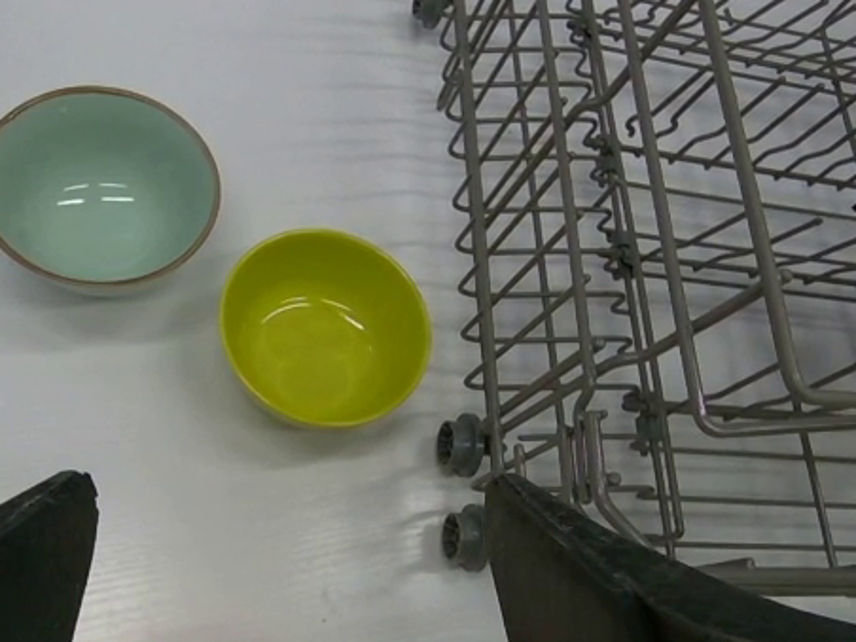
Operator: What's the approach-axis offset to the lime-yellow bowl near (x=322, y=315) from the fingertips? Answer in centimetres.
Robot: 23.2
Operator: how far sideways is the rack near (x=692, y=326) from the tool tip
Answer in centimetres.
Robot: right by 13.4
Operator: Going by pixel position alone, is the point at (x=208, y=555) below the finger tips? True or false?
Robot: true
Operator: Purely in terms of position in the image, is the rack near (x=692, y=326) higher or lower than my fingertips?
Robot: higher
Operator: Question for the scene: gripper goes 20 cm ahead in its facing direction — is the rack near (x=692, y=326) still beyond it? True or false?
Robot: false
